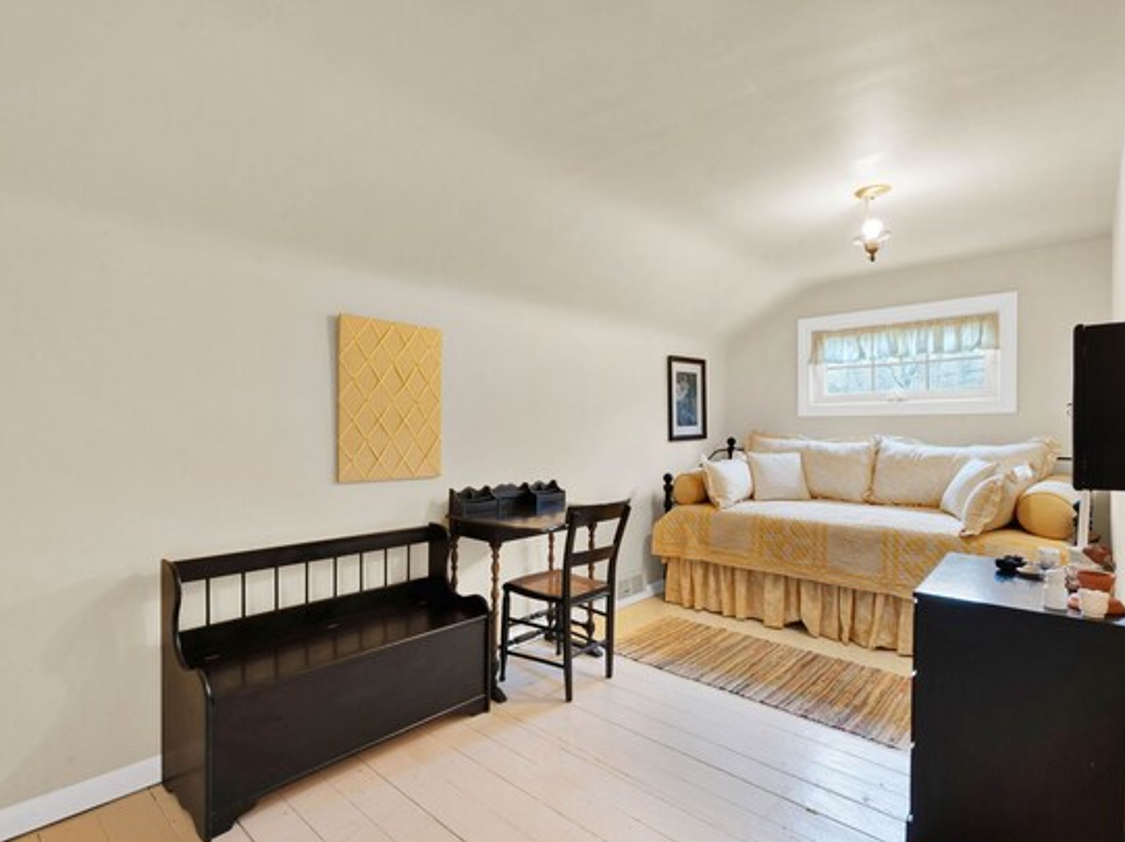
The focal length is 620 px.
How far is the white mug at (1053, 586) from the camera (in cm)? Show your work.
Edges: (1052, 568), (1057, 611)
True span ≈ 11.4 cm
Span in the image = √((1057 − 1052)² + (611 − 568)²) = 43 px
Distance = focal length × true span ÷ span in the image = 620 × 11.4 ÷ 43 = 164.4 cm
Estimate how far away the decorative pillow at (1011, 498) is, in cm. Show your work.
Edges: (1025, 464), (988, 531)
True span ≈ 40.7 cm
Span in the image = √((1025 − 988)² + (531 − 464)²) = 77 px
Distance = focal length × true span ÷ span in the image = 620 × 40.7 ÷ 77 = 327.7 cm
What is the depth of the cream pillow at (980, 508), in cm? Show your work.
Edges: (996, 474), (972, 536)
True span ≈ 34.9 cm
Span in the image = √((996 − 972)² + (536 − 474)²) = 66 px
Distance = focal length × true span ÷ span in the image = 620 × 34.9 ÷ 66 = 327.8 cm
